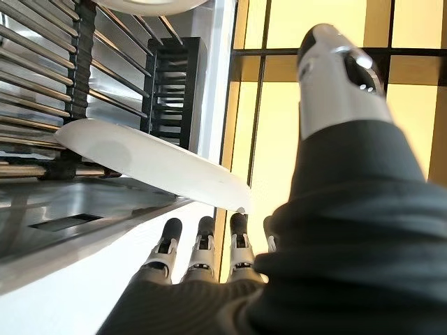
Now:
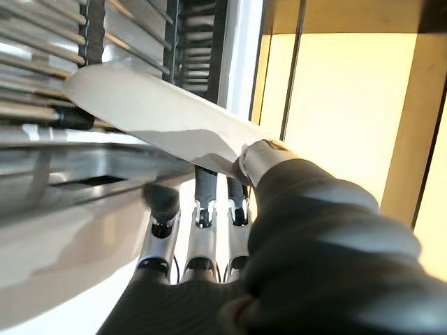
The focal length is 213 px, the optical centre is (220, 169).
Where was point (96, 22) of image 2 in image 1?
[82, 83]
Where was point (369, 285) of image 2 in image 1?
on the gripper
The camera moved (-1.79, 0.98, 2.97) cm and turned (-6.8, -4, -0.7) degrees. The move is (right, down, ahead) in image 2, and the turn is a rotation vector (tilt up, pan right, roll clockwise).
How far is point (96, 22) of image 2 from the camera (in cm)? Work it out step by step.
Match in image 1: (82, 83)
Lens distortion: small
Corrected for the turn = (82, 83) rotated by (6.8, 4, 0.7) degrees = (96, 55)
Parallax in y = 55 - 22 = 33 px
Pixels from centre = 55 - 169 = -114 px
Depth = (focal length * move down - pixels from centre * move ahead) / parallax = (213 * 0.98 - (-114) * 2.97) / 33 = (208.74 - (-338.58)) / 33 = 547.32 / 33 = 16.6 cm
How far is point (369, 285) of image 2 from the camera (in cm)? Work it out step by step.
Match in image 1: it moves with the camera, so can't triangulate
Estimated depth ≈ 4.0 cm
